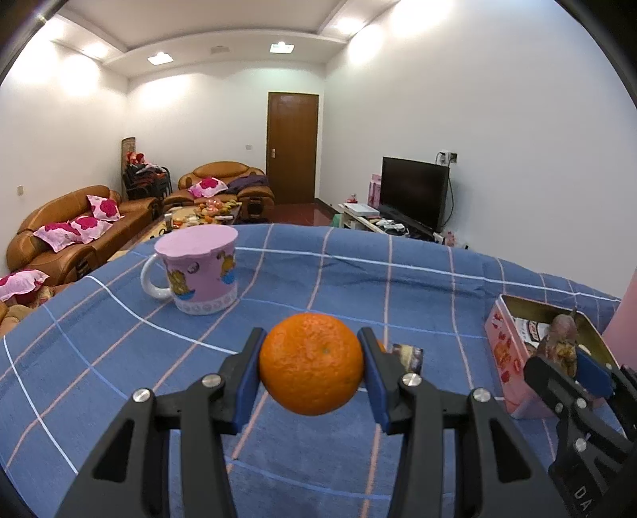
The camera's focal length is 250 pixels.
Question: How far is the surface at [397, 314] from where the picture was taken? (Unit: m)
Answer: 0.28 m.

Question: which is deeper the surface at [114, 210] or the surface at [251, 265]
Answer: The surface at [114, 210].

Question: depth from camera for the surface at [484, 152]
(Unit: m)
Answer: 1.06 m.

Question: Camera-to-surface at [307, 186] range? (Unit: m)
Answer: 4.26 m.

